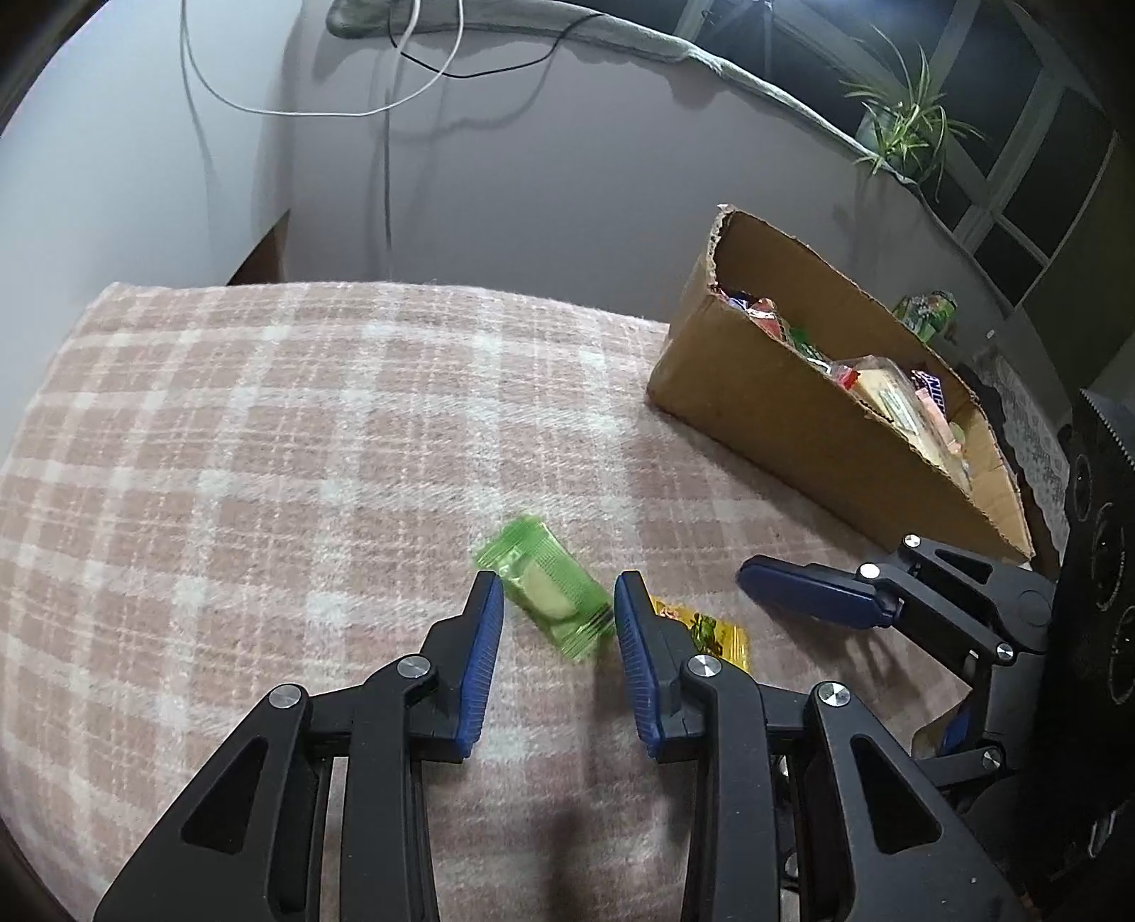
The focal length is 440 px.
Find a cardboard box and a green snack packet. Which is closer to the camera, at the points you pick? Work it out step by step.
Cardboard box: pixel (794, 419), depth ≈ 15.1 cm
Green snack packet: pixel (544, 589), depth ≈ 12.4 cm
Compare the depths: 12.4 < 15.1
Closer: green snack packet
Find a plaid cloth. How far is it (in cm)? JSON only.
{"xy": [283, 454], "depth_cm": 12.6}
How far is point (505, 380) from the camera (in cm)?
16.9
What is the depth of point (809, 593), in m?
0.13
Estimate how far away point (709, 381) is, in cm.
16.1
